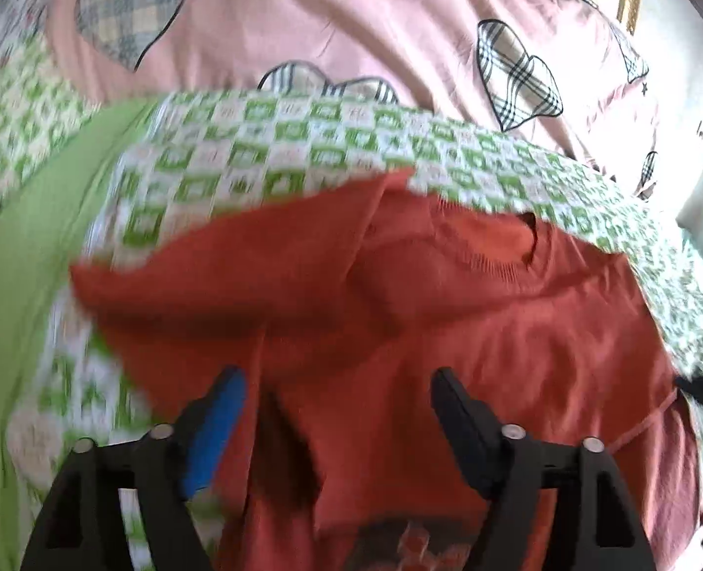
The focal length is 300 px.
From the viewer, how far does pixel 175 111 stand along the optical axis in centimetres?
30.3

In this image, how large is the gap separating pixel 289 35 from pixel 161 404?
0.41 meters

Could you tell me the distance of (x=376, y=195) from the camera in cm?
21.2

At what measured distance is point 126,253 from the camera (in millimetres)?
194

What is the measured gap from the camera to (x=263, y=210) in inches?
8.09

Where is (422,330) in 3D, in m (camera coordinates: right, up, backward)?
(0.047, -0.030, -0.199)

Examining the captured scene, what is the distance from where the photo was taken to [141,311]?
0.14 m

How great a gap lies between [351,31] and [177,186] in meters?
0.29

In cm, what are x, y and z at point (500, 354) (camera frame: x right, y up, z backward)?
(10.9, -4.9, -19.8)

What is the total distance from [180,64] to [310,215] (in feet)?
1.16

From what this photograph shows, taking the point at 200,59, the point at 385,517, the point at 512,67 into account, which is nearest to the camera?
the point at 385,517

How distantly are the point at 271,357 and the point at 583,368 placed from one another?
10.38 inches

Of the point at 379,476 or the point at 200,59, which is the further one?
the point at 200,59

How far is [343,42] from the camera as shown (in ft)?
1.00

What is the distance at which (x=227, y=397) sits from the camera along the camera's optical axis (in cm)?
8.9

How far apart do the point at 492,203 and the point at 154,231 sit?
34.4 cm

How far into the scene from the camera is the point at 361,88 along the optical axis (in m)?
0.36

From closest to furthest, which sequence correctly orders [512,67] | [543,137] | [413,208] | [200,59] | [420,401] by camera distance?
1. [420,401]
2. [413,208]
3. [200,59]
4. [512,67]
5. [543,137]

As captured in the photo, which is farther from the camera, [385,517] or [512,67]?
[512,67]

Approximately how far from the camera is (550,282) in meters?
0.28

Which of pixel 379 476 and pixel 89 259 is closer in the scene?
pixel 379 476

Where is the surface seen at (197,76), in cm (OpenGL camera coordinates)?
(-21.4, 29.9, -31.5)

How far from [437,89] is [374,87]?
3.78 inches
